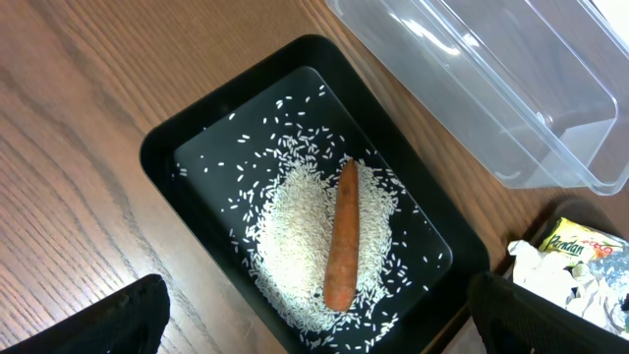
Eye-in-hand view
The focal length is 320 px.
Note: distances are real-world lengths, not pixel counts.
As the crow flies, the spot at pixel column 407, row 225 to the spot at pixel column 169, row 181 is 221 millimetres.
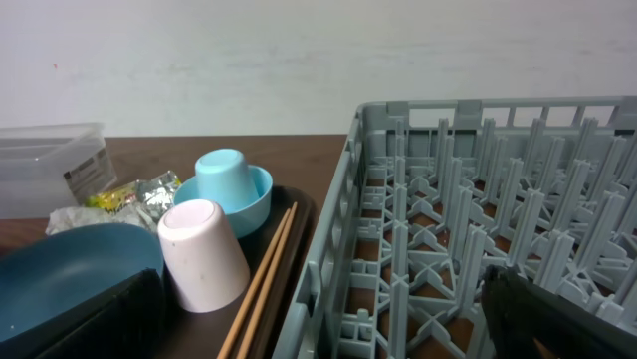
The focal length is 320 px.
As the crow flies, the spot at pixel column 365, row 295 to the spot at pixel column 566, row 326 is 234 millimetres.
